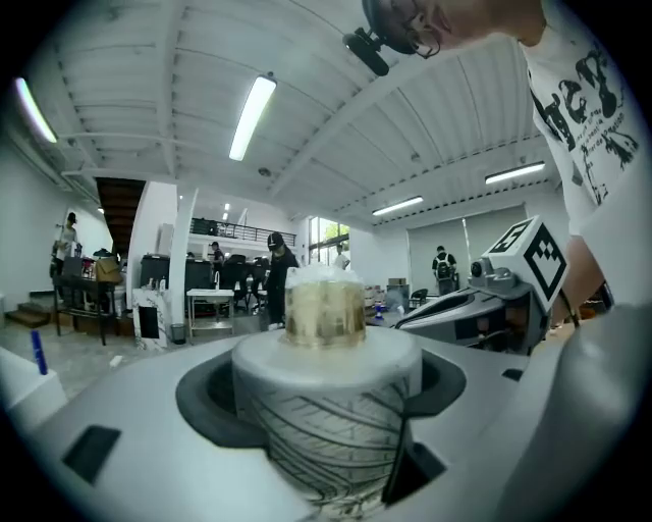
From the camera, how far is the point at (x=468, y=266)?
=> 3.478 m
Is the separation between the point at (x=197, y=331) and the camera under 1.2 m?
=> no
